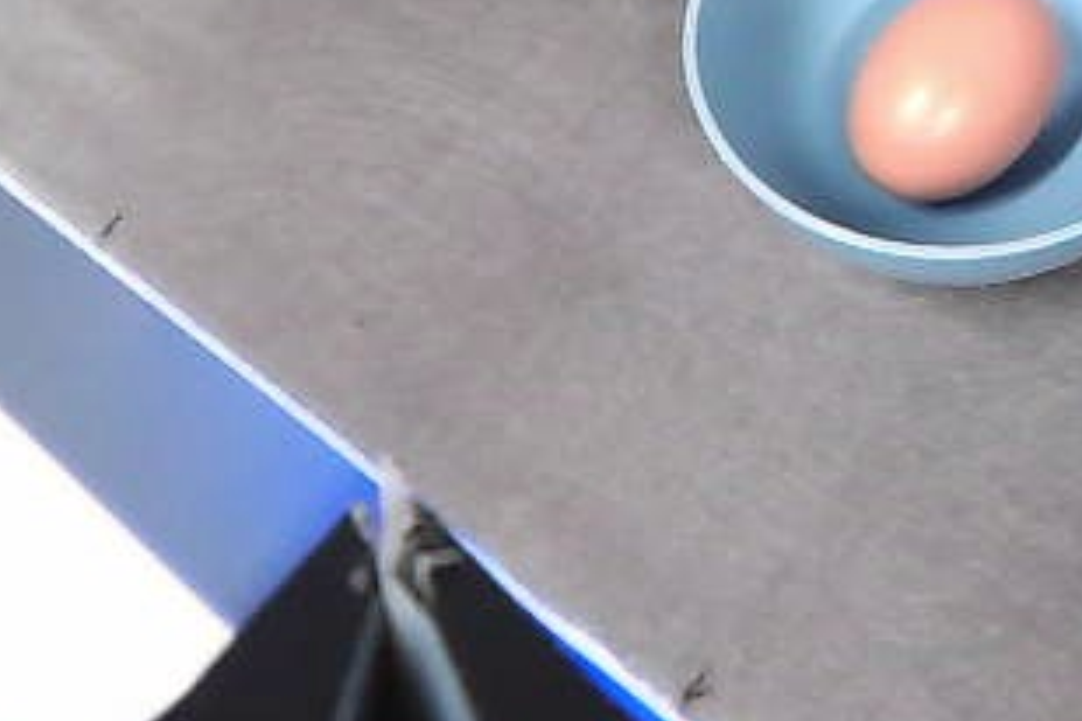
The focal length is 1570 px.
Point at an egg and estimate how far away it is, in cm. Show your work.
Pixel: (950, 99)
Edge pixels: (869, 175), (1042, 2)
Span in pixels = sqrt((1042 - 869)^2 + (175 - 2)^2) = 245 px
Actual span: about 5.5 cm
Depth = focal length * actual span / span in pixels = 1570 * 5.5 / 245 = 35.2 cm
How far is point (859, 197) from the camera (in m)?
0.386
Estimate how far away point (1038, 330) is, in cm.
37.2
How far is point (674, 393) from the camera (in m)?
0.393
